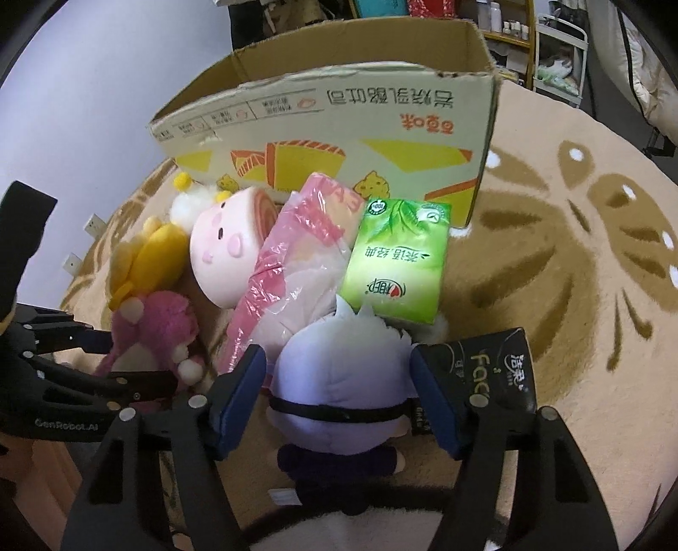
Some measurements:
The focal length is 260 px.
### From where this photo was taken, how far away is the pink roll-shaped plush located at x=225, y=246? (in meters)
0.143 m

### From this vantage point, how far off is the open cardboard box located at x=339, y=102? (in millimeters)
101 mm

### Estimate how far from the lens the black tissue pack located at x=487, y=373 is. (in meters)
0.104 m

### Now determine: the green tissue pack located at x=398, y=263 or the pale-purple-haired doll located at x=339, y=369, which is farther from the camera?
The green tissue pack

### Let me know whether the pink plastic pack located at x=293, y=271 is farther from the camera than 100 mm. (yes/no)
Yes

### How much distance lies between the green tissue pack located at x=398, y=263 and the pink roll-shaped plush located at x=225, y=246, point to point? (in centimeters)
9.9 cm

